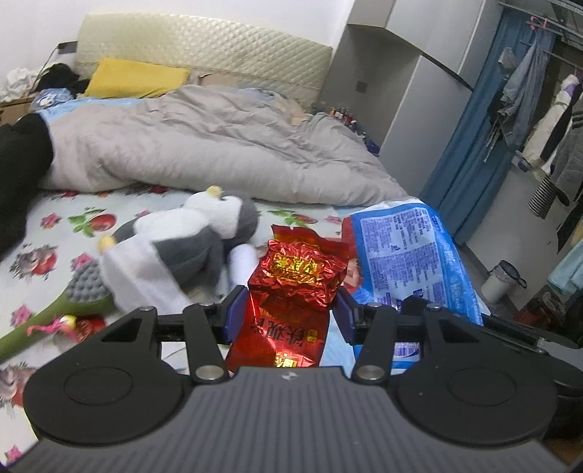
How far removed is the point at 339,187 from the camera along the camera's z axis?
0.845 m

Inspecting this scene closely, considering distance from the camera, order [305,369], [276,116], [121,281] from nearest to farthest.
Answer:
[305,369] < [121,281] < [276,116]

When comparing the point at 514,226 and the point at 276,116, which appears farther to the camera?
the point at 514,226

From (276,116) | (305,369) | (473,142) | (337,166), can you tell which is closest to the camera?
(305,369)

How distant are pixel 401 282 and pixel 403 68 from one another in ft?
6.649

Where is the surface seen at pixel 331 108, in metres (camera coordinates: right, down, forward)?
(0.323, -0.962, 2.005)

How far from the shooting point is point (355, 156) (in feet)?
3.676

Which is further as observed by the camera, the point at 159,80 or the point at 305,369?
the point at 159,80

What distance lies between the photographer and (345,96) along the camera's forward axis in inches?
80.06

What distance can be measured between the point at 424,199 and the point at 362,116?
0.979 metres

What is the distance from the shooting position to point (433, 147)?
207.4 cm

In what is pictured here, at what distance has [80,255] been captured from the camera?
1.391ft

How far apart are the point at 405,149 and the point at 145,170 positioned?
1.965 meters

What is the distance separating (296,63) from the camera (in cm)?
172.2

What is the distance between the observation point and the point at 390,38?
4.844 feet

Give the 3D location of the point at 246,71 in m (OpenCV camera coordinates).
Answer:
(-0.310, -1.101, 1.654)

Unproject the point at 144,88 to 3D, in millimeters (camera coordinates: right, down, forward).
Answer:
(-870, -840, 1290)

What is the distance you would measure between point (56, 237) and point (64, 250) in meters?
0.051

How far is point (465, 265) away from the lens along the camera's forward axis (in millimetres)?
1983

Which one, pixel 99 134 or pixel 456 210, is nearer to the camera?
pixel 99 134

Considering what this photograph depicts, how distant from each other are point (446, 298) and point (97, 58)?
2137mm

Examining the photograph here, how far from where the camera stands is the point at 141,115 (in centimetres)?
87.1

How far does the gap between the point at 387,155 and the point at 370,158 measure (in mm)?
944
